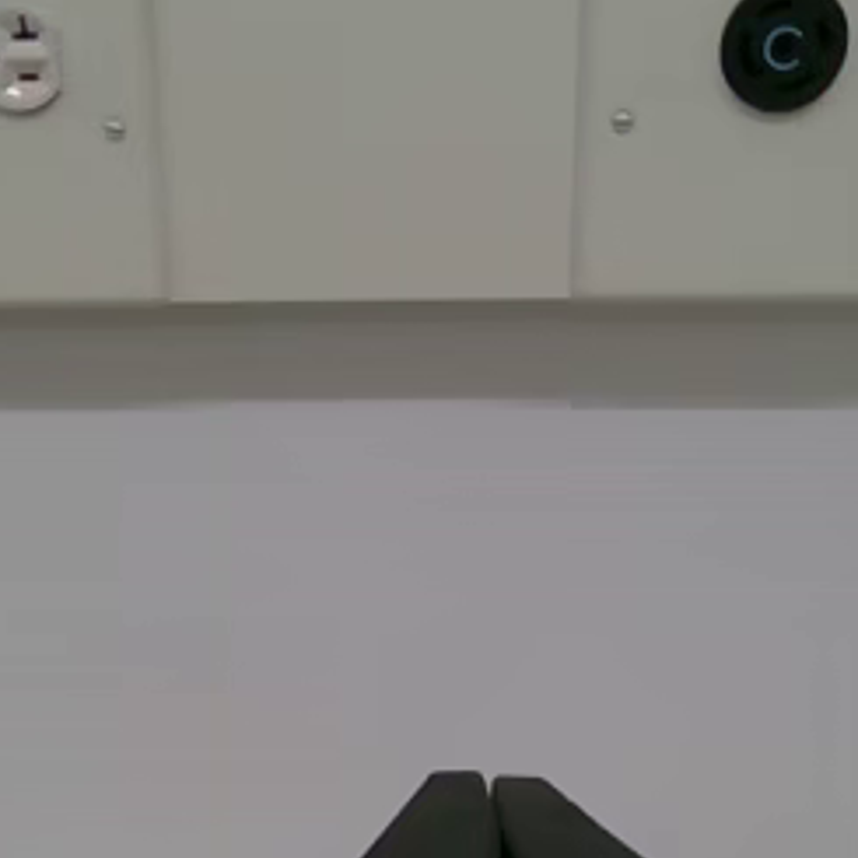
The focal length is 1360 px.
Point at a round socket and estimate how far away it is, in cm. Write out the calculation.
Pixel: (782, 50)
Edge pixels: (723, 47), (845, 47)
Apparent size = 845 - 723 = 122 px
Physical size ≈ 4.1 cm
Distance from the camera = focal length · physical size / apparent size = 1360 · 4.1 / 122 = 45.7 cm
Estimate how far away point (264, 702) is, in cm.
63.0
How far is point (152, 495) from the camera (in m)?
0.594
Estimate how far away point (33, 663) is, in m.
0.627
